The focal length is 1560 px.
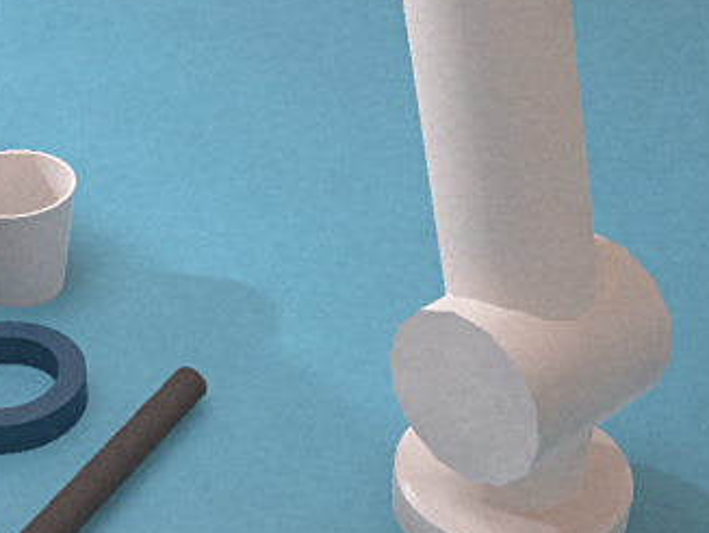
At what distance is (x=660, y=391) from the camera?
3.496 ft

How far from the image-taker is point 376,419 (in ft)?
3.365

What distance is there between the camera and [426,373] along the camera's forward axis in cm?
87.5

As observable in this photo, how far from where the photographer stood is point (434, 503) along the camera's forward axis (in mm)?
911

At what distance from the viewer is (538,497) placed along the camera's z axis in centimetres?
90.5
